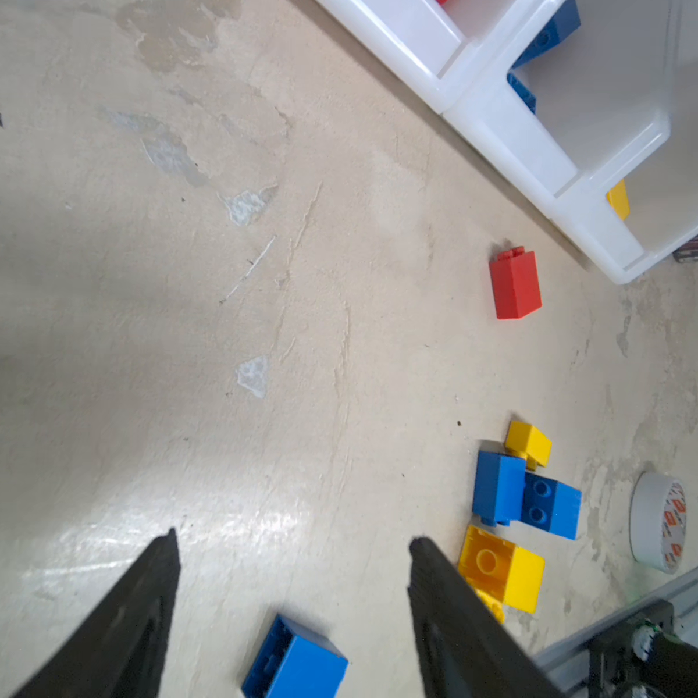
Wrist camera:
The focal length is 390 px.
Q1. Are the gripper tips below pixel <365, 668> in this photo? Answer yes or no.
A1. no

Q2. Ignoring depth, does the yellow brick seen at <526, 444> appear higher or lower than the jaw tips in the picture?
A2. higher

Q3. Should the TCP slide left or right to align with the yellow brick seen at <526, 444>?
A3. right

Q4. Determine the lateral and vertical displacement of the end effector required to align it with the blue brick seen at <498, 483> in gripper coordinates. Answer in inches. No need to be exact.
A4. 5 inches right, 4 inches down

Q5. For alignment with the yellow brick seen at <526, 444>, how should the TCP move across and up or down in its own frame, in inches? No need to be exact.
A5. 6 inches right, 4 inches down

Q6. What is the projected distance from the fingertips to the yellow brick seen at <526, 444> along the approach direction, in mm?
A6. 148 millimetres

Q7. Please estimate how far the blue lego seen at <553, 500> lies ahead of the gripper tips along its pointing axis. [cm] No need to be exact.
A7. 12 centimetres

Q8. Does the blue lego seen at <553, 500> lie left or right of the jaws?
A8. right

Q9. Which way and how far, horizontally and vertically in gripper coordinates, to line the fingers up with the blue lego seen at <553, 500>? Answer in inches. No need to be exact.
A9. 7 inches right, 5 inches down

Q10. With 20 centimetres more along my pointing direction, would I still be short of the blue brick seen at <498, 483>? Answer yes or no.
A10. no

